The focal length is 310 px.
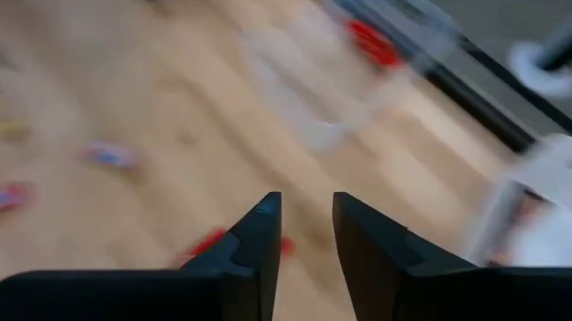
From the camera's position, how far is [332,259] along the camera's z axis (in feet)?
0.977

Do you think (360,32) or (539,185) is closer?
(539,185)

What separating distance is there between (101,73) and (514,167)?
1.641 feet

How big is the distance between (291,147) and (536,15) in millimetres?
2023

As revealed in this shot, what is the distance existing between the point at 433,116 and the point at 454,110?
0.097 feet

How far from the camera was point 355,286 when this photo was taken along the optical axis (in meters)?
0.084

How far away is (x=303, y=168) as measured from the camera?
33.2 cm

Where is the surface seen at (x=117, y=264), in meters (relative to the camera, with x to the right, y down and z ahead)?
(-0.162, 0.099, 0.289)

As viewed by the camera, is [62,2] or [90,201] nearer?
[90,201]

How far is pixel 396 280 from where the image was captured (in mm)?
62

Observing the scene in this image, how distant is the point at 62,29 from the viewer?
0.394 metres

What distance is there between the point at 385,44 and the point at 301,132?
0.157 m

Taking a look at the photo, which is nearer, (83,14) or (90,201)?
(90,201)

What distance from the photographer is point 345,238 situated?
3.58 inches

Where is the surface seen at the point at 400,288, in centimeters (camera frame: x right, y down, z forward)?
(2.3, 2.6, 6.0)

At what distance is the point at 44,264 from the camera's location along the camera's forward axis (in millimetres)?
286

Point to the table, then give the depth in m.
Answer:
(305, 200), 0.318 m

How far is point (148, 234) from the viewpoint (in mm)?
300
